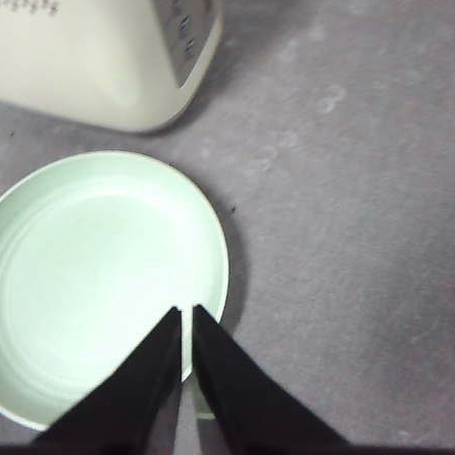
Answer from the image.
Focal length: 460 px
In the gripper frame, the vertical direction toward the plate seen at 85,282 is down.
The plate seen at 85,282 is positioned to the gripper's left.
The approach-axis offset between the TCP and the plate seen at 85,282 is 8 inches.
